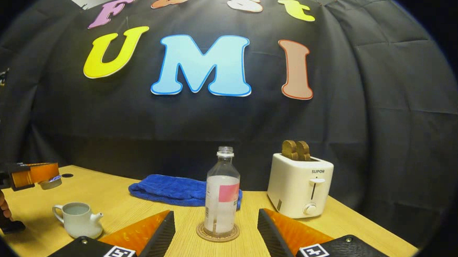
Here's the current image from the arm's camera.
Would shifting the bottle @ (224, 174) a little to the left in the picture bring it closer to the white toaster there?
Answer:
no
Suppose the white toaster is dragged straight away from the bottle @ (224, 174). Which way does it move in the camera's view, left or right?
Answer:
right
